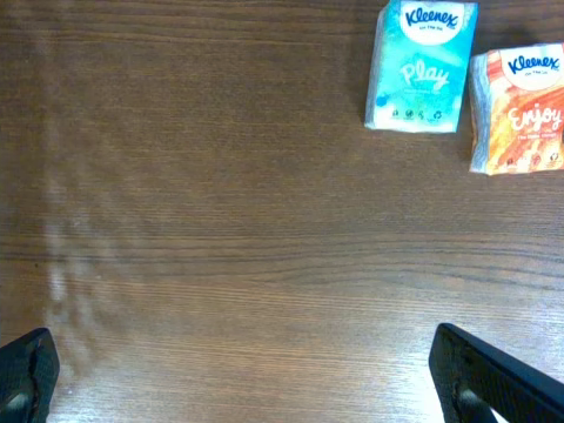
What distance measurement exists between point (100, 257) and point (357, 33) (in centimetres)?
25.0

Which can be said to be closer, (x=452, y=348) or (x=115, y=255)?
(x=452, y=348)

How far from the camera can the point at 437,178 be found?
27.9 centimetres

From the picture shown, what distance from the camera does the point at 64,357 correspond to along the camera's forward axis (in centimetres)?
30.3

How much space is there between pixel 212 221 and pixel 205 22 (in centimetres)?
14.0

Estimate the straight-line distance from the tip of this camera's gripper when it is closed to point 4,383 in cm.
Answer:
5.2

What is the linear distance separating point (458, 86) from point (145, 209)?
227 millimetres

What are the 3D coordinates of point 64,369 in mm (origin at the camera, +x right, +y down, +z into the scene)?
(-185, 134, 305)

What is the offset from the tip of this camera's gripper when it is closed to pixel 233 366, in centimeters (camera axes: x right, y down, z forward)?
(-3.0, 9.1, 21.0)

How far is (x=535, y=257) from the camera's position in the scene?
0.290m

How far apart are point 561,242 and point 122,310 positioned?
1.085ft

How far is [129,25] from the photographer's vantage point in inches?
10.14

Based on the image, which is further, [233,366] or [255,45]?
[233,366]

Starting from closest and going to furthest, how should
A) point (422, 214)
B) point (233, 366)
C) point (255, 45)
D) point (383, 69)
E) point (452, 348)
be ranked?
point (452, 348) < point (383, 69) < point (255, 45) < point (422, 214) < point (233, 366)

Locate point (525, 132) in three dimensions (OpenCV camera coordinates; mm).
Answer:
(145, -47, 240)

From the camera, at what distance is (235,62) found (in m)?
0.263

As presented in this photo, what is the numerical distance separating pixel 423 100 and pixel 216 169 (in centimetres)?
14.4

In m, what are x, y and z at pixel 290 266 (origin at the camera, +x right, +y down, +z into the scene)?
(0.006, 0.041, 0.290)

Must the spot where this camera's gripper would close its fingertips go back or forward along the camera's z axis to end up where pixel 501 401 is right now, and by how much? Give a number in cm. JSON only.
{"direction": "back", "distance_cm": 2.1}

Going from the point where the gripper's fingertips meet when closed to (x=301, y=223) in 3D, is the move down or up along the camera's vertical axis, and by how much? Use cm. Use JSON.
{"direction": "up", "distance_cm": 2.5}

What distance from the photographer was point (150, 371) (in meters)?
0.305

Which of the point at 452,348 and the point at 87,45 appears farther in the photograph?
the point at 87,45

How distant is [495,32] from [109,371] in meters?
0.382

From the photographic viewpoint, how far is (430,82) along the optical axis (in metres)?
0.240

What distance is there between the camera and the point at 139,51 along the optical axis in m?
0.261

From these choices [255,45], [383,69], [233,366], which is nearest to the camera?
[383,69]

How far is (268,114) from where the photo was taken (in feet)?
0.885
